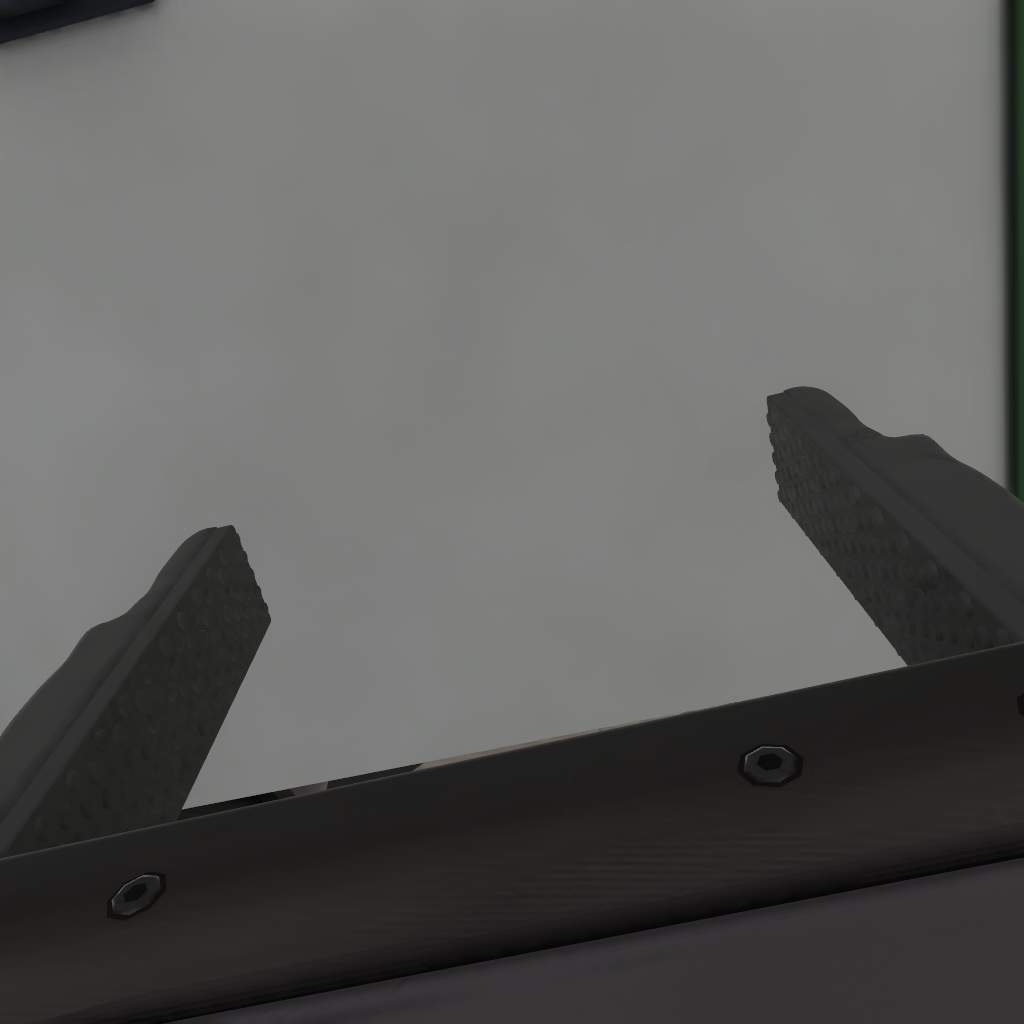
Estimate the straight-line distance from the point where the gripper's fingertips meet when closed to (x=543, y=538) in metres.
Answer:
0.186

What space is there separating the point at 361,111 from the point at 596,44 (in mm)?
82

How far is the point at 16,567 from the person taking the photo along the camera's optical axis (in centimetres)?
37.4

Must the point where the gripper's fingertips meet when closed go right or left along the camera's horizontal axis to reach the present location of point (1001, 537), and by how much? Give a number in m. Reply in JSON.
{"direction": "right", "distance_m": 0.060}

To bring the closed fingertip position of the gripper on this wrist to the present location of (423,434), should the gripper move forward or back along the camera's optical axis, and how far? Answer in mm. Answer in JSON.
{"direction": "forward", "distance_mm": 166}

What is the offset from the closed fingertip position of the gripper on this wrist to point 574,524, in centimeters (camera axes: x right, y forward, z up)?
(2.7, 18.3, -0.5)

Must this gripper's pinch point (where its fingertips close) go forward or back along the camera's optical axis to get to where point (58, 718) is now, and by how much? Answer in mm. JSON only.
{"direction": "back", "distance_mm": 62}

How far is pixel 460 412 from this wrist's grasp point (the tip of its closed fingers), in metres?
0.168

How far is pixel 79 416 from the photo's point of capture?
0.348 metres

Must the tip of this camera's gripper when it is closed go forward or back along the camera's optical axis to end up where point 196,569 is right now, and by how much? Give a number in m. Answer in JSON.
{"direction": "back", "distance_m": 0.020}

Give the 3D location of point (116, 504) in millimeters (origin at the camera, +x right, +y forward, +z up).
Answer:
(-161, 363, 3)

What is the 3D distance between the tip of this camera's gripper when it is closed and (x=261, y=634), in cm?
5.7

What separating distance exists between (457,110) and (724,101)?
91 mm

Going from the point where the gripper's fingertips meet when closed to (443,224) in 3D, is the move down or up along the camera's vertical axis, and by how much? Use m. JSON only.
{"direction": "up", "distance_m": 0.103}

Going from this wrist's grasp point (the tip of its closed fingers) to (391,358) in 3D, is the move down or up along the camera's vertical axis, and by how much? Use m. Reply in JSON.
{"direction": "up", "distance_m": 0.059}

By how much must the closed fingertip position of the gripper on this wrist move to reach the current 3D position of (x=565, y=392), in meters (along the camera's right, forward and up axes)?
(0.022, 0.160, 0.046)

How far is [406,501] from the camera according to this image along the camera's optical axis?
36.4cm

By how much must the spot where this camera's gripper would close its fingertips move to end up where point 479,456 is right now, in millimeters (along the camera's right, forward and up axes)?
(-12, 170, 22)

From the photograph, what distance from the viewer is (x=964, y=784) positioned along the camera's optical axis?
6.0 centimetres

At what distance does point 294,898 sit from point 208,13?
30.9cm
